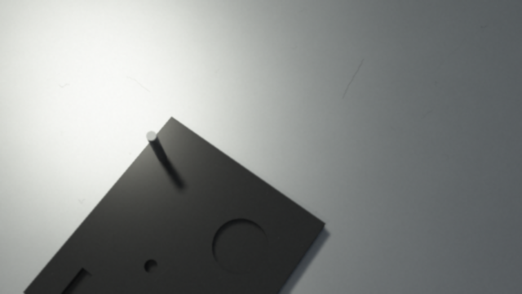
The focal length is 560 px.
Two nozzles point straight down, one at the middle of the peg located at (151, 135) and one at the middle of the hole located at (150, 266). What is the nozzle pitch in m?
0.058 m

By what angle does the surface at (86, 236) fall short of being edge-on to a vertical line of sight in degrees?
90 degrees

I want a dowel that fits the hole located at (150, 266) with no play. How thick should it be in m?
0.007 m

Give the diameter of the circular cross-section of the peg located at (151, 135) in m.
0.005 m

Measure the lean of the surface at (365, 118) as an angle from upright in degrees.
90 degrees

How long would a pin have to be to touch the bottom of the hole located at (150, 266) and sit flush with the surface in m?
0.005 m

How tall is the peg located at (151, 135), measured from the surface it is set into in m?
0.033 m

